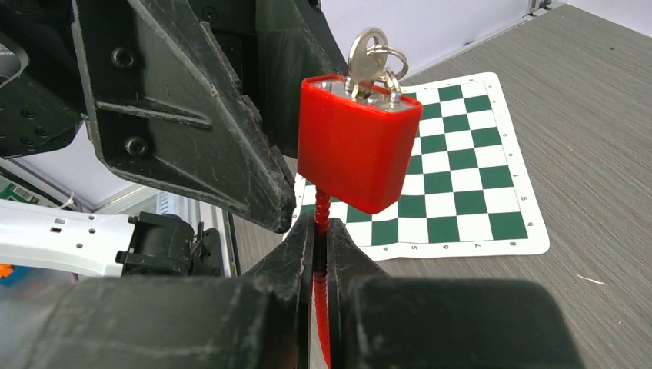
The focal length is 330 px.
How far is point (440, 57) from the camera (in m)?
0.70
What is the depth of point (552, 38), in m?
0.56
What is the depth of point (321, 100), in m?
0.09
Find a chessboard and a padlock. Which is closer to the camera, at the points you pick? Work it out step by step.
Chessboard: pixel (465, 213), depth ≈ 42.1 cm
Padlock: pixel (356, 130), depth ≈ 8.3 cm
Compare the depths: 8.3 < 42.1
Closer: padlock
